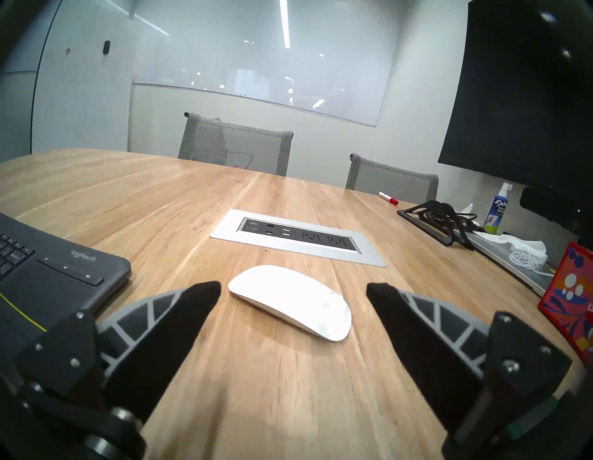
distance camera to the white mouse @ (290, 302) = 0.18 metres
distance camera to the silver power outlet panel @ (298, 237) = 0.35 metres
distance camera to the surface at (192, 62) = 2.18 metres
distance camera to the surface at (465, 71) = 0.94 metres
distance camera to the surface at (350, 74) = 2.26 metres
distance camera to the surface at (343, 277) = 0.27 metres
